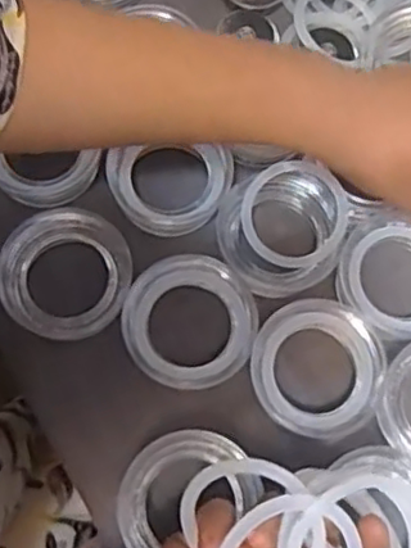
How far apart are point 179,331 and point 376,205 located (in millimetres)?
130

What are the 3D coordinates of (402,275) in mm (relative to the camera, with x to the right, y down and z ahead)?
(117, 0, 456)

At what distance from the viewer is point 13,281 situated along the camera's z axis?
0.402 m

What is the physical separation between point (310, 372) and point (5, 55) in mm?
239

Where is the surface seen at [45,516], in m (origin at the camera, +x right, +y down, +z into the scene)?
(-0.100, 0.151, 0.492)

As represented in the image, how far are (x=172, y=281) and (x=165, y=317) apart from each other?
0.98 inches

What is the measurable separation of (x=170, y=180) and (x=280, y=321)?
109 millimetres

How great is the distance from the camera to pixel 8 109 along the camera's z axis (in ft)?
0.970

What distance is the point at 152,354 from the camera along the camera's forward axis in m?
0.399

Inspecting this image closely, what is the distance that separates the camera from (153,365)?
1.314ft

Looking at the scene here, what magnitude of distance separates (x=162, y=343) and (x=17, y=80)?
0.184 m

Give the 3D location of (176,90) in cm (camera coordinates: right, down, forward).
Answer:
(-1.2, -7.6, 30.9)

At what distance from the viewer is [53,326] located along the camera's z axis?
0.410 metres

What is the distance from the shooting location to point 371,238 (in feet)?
1.391

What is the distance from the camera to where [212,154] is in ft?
1.446

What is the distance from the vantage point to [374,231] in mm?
424

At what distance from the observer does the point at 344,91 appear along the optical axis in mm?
324
